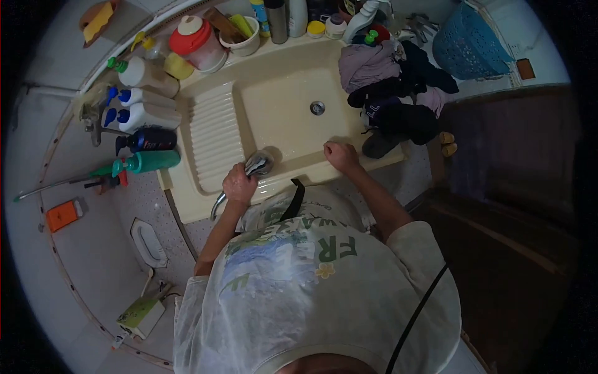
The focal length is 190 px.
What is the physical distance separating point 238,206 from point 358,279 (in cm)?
39.4

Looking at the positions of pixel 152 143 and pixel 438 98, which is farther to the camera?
pixel 438 98

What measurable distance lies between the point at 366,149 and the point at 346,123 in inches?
9.81

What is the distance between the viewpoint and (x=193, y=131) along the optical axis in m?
0.591

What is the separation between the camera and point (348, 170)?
501mm

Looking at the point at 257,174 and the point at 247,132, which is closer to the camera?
the point at 257,174

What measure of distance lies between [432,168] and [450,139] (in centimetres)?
36.4

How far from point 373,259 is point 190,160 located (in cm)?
60.6

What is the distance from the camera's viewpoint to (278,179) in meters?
0.583

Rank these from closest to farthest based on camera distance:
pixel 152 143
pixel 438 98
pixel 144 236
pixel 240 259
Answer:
pixel 240 259 → pixel 152 143 → pixel 438 98 → pixel 144 236

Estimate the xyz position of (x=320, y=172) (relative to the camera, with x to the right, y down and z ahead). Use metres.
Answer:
(0.076, -0.033, 0.569)

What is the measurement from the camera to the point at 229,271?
0.798ft

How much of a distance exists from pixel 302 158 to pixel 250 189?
0.276 metres

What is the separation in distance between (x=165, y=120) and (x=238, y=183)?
306mm

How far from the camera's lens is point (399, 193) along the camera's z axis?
133.8 centimetres

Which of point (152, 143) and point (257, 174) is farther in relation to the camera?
point (257, 174)

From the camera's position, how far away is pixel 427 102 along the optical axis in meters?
0.571

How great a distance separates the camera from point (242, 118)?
69.7cm

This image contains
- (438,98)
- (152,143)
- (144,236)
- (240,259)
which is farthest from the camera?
(144,236)

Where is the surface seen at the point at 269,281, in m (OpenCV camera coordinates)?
(-0.032, 0.125, 0.219)

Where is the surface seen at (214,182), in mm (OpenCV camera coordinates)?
(-265, -2, 587)

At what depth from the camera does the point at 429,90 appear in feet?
1.785

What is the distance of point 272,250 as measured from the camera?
262 millimetres
